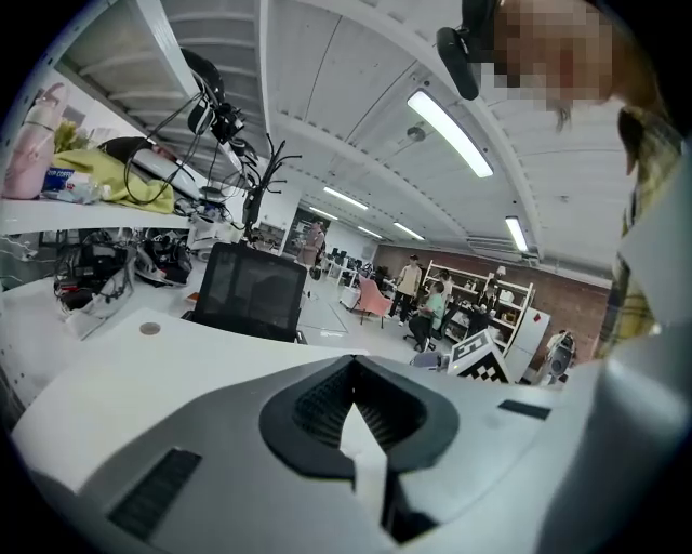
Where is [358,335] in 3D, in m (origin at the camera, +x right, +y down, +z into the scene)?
(0.162, 0.973, 2.484)

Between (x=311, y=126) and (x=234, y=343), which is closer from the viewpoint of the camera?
(x=234, y=343)

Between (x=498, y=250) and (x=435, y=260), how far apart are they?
1.842m

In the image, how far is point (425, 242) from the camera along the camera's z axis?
15.629 feet

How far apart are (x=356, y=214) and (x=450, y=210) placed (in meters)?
2.402

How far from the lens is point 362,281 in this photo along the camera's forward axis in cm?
308.1

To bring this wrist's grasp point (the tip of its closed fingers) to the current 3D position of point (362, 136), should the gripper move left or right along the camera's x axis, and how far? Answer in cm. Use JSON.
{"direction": "right", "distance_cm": 20.8}

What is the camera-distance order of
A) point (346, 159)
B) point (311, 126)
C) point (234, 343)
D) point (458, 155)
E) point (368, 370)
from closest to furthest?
point (368, 370) < point (234, 343) < point (458, 155) < point (311, 126) < point (346, 159)

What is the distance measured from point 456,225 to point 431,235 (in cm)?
100.1

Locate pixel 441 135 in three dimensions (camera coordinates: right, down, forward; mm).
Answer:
(1111, -1651, 1437)

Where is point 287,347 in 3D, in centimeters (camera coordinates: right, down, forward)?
(-19.1, 23.1, 47.0)

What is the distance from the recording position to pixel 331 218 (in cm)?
439.7

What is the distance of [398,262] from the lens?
475.5 cm

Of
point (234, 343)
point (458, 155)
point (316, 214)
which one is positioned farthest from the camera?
point (316, 214)

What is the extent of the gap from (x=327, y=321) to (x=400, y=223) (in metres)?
3.307

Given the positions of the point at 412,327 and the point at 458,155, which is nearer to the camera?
the point at 458,155

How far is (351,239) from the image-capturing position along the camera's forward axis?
4675 mm

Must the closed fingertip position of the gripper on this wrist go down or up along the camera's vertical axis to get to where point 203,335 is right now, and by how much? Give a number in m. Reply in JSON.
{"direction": "down", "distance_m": 0.116}

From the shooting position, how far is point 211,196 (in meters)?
1.076

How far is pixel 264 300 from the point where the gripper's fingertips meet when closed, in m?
0.739

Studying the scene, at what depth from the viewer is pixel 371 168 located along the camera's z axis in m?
2.498

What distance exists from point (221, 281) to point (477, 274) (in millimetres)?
4836

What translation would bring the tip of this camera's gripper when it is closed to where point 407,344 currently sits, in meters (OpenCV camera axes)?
(1.025, 1.180, 2.541)

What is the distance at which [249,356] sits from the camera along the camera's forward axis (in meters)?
0.369

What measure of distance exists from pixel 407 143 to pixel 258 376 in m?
2.726

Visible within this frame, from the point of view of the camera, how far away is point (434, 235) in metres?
4.420

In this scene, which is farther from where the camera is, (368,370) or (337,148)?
(337,148)
